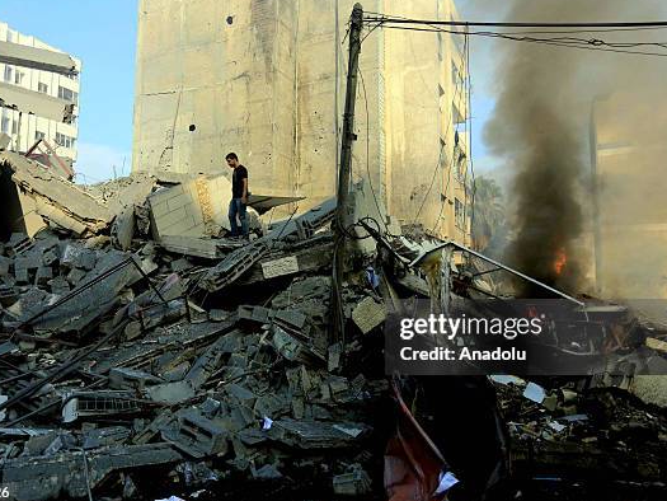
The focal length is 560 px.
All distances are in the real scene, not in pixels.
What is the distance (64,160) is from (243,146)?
6291 millimetres

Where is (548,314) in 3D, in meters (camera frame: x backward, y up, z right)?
(-8.59, -0.98, 3.26)

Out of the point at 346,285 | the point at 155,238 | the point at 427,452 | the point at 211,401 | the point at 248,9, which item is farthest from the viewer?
the point at 248,9

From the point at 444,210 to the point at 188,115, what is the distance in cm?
1065

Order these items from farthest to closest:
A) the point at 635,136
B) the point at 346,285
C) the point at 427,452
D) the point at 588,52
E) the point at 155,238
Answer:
the point at 635,136 > the point at 588,52 > the point at 155,238 > the point at 346,285 > the point at 427,452

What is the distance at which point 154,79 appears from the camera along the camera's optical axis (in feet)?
71.2

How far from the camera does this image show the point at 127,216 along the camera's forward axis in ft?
35.1

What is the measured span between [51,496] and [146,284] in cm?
480

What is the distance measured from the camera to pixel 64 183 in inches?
440

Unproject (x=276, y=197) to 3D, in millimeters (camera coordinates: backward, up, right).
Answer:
(-16888, 1604, -1746)

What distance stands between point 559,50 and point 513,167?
3.05m

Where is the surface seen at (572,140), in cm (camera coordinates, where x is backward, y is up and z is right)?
(-1443, 281, 609)

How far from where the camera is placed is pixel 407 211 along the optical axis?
806 inches

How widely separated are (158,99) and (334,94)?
23.1ft

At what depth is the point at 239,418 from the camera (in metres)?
5.88

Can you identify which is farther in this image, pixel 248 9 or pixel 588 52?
pixel 248 9

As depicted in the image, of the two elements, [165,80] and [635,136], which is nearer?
[635,136]

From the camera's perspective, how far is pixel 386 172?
64.9 feet

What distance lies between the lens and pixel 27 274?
8993 mm

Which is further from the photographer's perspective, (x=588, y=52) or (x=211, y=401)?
(x=588, y=52)

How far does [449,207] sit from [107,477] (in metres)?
19.8

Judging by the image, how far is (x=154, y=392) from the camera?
20.7ft

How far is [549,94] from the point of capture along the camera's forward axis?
523 inches
